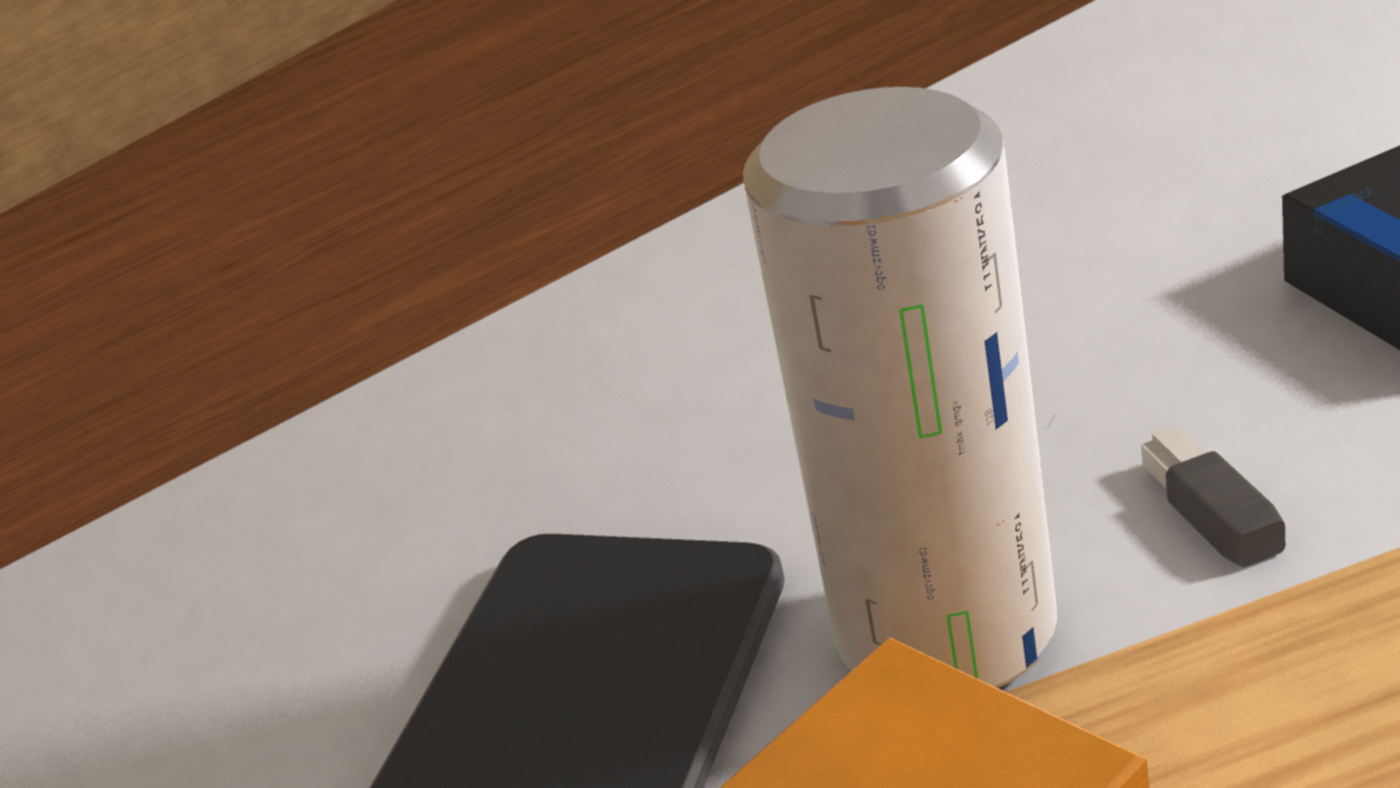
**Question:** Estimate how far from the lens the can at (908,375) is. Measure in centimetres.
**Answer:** 39.4 centimetres.

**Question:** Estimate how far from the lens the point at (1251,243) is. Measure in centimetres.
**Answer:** 58.9 centimetres.

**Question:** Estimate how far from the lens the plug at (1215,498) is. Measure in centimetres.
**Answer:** 47.4 centimetres.

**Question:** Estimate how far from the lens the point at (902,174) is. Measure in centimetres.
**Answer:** 37.9 centimetres.

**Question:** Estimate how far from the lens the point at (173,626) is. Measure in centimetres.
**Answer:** 53.1 centimetres.

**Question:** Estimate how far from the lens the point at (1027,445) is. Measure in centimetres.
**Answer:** 42.1 centimetres.

